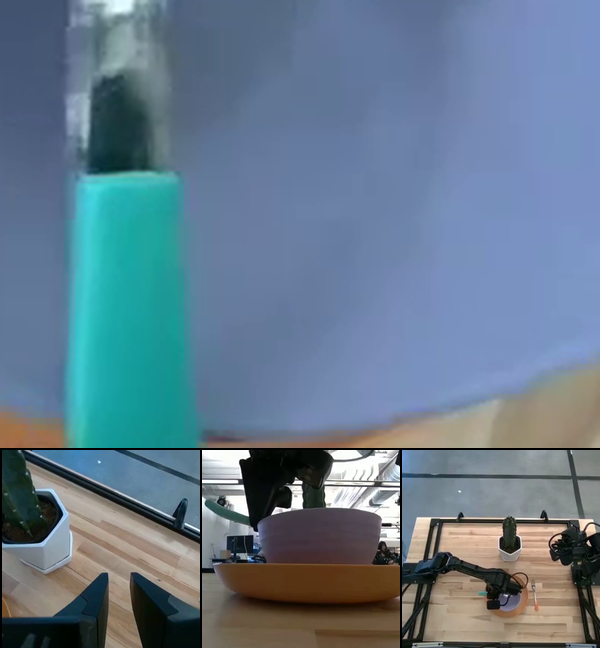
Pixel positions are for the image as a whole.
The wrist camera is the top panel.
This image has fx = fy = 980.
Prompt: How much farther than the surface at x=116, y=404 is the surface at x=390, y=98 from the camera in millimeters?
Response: 41 mm

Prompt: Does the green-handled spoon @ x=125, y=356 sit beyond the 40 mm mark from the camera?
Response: Yes

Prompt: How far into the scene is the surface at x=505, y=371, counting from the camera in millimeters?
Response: 117 mm

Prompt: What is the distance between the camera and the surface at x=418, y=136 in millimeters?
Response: 132 mm

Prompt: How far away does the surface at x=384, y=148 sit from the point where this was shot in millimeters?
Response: 130 mm

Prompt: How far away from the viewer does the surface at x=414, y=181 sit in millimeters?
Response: 129 mm

